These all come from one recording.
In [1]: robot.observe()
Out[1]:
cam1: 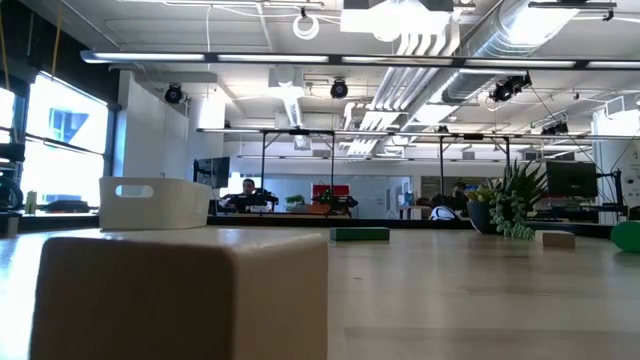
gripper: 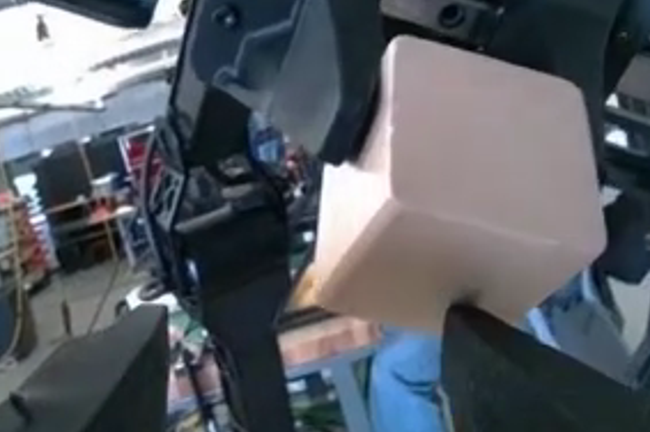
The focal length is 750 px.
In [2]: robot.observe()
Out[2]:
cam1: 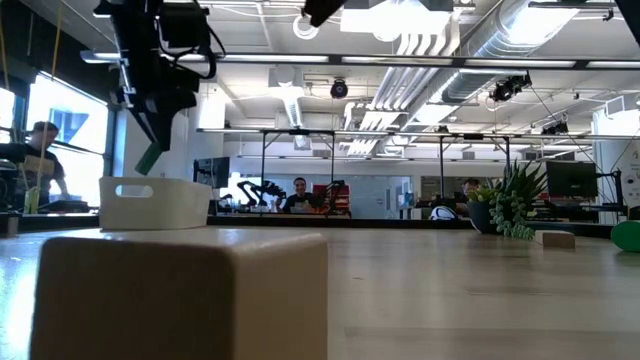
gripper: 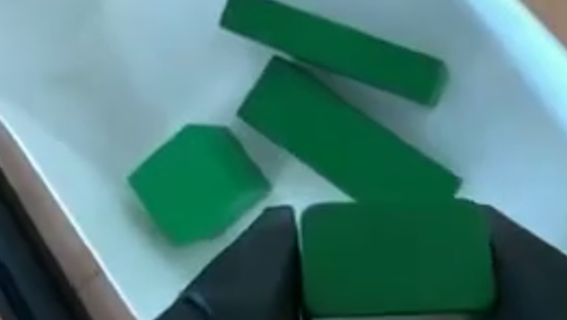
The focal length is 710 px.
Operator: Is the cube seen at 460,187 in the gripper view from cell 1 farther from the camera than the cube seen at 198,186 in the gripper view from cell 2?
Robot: no
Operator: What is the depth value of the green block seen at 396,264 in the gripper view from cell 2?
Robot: about 8.8 centimetres
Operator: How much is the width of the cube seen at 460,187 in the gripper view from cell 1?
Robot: about 4.0 centimetres
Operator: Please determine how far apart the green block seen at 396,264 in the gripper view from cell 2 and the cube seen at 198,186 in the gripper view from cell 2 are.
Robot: about 14.8 centimetres
